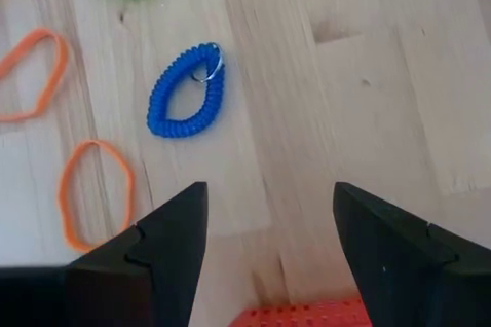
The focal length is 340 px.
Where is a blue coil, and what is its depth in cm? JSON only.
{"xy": [166, 128], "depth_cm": 19.3}
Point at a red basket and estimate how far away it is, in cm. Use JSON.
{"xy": [333, 313], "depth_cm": 16.3}
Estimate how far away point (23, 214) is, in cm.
20.7
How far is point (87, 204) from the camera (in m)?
0.20
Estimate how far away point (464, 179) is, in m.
0.18
